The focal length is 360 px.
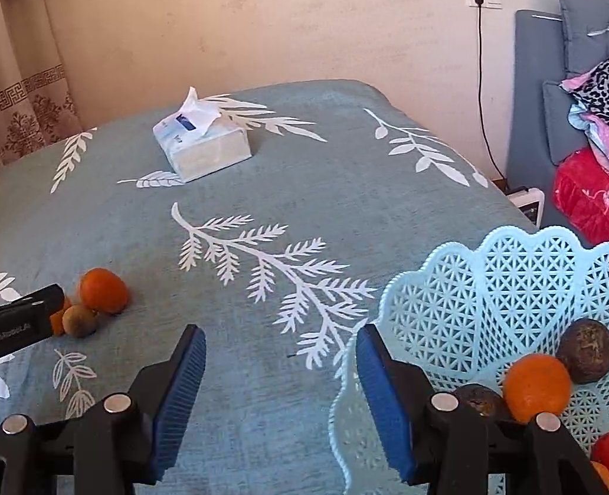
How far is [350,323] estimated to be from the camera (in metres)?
0.234

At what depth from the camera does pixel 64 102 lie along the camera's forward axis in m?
0.926

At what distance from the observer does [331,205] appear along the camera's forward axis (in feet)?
1.096

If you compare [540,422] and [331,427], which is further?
[331,427]

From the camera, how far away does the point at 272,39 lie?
103.3 cm

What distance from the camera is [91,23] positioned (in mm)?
857

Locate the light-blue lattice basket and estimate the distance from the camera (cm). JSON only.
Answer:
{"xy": [488, 293], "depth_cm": 20.1}

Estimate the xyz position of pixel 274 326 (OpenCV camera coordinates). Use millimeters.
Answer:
(-19, 53, 237)

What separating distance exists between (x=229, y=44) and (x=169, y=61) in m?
0.205

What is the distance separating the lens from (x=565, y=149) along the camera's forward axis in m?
1.111

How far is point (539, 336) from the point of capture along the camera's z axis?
18.8 centimetres

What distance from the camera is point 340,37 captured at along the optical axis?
1.065 m

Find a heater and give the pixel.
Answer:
(527, 205)

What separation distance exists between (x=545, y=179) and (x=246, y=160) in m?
1.353

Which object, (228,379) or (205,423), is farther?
(228,379)

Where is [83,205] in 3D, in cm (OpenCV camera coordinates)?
(-27.5, -5.3, 39.2)

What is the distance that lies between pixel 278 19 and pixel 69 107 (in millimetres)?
744

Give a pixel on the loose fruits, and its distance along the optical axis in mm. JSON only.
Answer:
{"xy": [103, 291], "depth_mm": 242}

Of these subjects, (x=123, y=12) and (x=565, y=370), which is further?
(x=123, y=12)

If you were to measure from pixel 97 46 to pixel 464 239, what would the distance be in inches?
47.59
